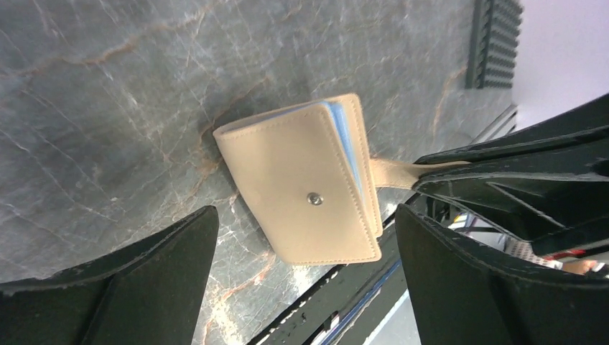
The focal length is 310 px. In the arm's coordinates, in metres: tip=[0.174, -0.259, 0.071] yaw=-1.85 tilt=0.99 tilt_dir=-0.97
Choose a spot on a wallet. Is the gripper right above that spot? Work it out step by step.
Wallet: at (307, 174)
Spot straight below the gripper: (256, 196)
Gap right in the picture ≈ 0.012 m
Gap up in the picture ≈ 0.015 m
Picture right, in the arm's axes = (cos(yaw), sin(yaw)) = (cos(-1.85), sin(-1.85)) = (-0.276, -0.961)
Picture up, in the arm's axes = (-sin(yaw), cos(yaw)) = (0.961, -0.276)
Move = gap right × picture right + gap up × picture up = 0.012 × (-0.276, -0.961) + 0.015 × (0.961, -0.276) = (0.011, -0.016) m
Target = tip + move = (0.174, -0.259) + (0.011, -0.016) = (0.185, -0.275) m
Distance to move = √(0.011² + (-0.016)²) = 0.019 m
Lined up (within 0.02 m)? 0.019 < 0.02, so yes
